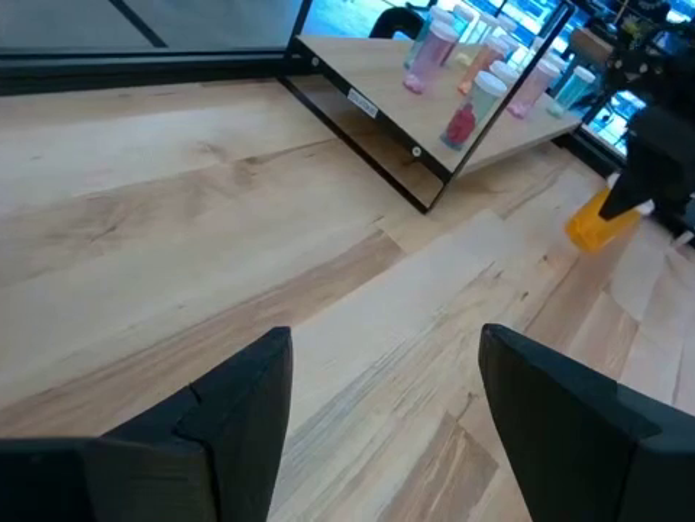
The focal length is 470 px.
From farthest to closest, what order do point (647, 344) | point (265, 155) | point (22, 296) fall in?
point (647, 344) → point (265, 155) → point (22, 296)

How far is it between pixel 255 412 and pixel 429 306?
261 mm

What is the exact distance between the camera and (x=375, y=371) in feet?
0.878

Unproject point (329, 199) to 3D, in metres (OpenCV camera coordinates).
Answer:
(-0.014, -0.047, 0.359)

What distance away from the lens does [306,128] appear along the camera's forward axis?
41.4 centimetres

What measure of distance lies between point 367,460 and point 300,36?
1.198 ft

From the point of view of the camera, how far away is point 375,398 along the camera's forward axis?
25.5 centimetres

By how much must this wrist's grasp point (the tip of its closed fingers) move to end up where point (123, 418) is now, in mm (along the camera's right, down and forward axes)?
(-103, 46, 85)

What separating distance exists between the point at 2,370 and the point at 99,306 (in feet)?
0.155

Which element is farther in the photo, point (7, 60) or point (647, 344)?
point (647, 344)

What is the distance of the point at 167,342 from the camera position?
0.226m

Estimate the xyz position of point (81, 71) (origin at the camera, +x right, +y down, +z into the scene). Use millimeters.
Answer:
(-181, -129, 317)

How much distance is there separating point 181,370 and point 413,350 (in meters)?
0.139

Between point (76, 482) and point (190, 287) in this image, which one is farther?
point (190, 287)

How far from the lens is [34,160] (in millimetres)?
264

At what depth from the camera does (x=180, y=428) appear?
0.061 meters

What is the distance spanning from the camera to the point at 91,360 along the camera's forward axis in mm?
205

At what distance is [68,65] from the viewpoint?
1.012ft

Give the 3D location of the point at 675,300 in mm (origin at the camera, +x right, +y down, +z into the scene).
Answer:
(353, 43, 502)

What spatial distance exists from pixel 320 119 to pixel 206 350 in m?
0.275

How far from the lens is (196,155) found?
1.072 feet

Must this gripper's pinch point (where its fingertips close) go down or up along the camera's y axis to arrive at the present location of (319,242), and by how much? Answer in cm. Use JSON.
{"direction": "up", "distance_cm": 3.3}

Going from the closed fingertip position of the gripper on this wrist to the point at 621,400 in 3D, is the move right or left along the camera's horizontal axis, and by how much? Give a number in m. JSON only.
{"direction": "right", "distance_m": 0.031}

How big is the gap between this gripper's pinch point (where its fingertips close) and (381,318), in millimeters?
190

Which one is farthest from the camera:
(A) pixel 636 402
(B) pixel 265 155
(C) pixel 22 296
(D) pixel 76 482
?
(B) pixel 265 155

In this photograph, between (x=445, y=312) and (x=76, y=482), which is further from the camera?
(x=445, y=312)

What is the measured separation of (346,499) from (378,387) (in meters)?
0.064
